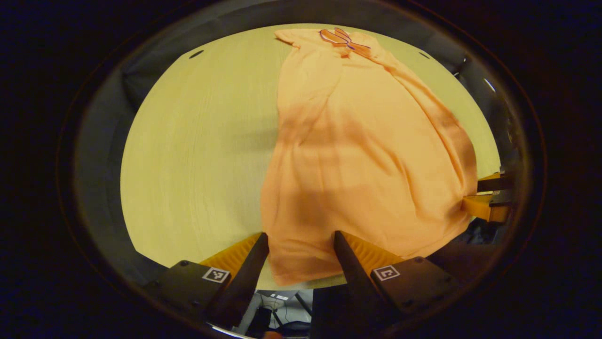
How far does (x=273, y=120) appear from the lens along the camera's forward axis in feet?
0.52

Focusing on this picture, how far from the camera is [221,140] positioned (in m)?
0.15

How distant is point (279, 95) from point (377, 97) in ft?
0.42

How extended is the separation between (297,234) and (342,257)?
0.168 ft

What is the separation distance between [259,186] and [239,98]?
0.14 meters

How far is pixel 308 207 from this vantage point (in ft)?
0.46

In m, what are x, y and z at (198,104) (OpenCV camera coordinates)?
(-0.161, -0.122, 0.175)

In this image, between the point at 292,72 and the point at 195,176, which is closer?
the point at 195,176

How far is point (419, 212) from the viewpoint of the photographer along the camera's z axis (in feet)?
0.43

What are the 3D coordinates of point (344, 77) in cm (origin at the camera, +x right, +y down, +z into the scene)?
(6.2, -15.3, 16.6)

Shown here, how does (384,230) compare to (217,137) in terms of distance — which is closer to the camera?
(384,230)

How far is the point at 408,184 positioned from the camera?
0.14 metres

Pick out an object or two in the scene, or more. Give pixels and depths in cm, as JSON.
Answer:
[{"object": "pale wooden table", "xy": [197, 155], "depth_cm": 15.3}, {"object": "orange shirt", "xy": [357, 141], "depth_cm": 14.7}]

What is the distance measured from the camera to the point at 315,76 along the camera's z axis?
0.542 ft

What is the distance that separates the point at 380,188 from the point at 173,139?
0.29m

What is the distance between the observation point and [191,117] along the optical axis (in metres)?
0.17

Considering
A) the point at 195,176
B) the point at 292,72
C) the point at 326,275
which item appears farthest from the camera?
the point at 292,72

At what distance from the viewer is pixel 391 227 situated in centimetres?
13.2
